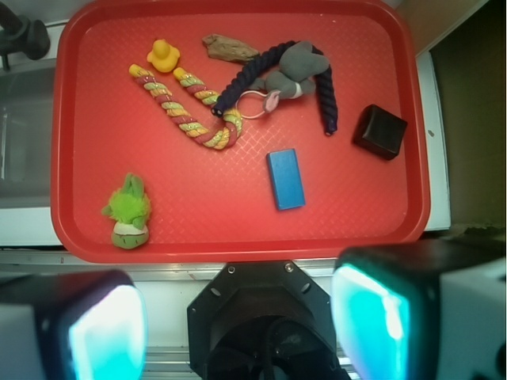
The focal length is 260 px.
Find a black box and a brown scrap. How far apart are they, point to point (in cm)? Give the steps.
Black box: pixel (379, 132), depth ≈ 27.8 cm
Brown scrap: pixel (229, 47), depth ≈ 28.5 cm
Gap across the image ≈ 18.9 cm
Depth gap = 28.5 − 27.8 = 0.7 cm
Total distance = √(gap across the image² + depth gap²) = √(18.9² + 0.7²) = 18.9 cm
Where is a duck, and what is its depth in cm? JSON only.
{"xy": [162, 55], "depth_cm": 27.7}
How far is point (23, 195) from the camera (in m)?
0.30
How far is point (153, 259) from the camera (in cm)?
27.2
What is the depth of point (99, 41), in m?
0.29
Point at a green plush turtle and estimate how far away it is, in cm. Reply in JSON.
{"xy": [129, 212], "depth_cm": 26.5}
